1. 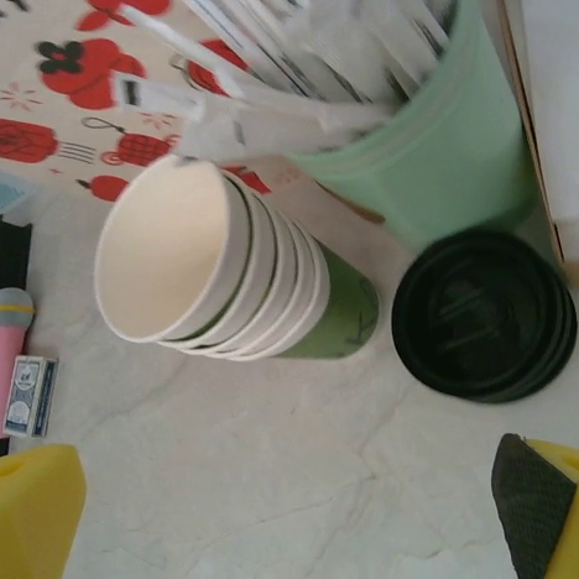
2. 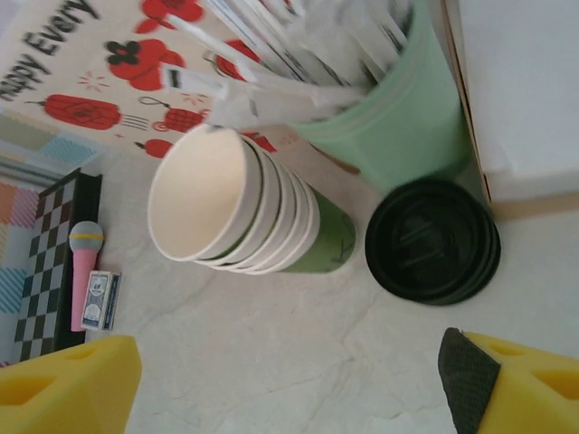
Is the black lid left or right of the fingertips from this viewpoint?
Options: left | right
right
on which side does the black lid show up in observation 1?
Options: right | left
right
